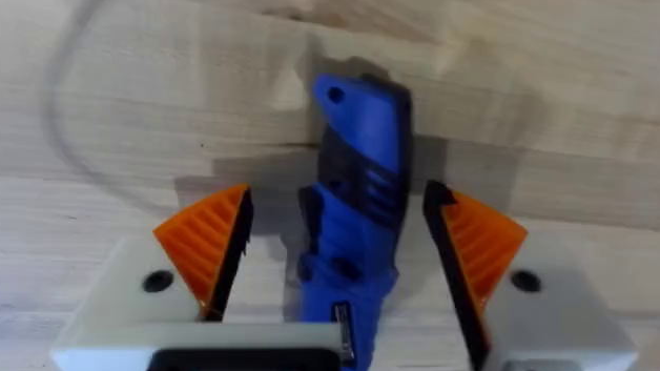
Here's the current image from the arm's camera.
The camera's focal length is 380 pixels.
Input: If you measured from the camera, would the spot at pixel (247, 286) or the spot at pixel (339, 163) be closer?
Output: the spot at pixel (339, 163)
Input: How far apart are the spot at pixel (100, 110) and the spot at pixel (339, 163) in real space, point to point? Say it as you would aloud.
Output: eleven centimetres
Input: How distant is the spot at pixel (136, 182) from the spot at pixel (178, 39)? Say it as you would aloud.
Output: seven centimetres
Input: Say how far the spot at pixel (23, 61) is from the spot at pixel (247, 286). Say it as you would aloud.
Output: sixteen centimetres
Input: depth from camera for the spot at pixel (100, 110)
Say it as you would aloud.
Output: eighteen centimetres
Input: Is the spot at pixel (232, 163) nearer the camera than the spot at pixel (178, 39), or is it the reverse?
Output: the spot at pixel (178, 39)
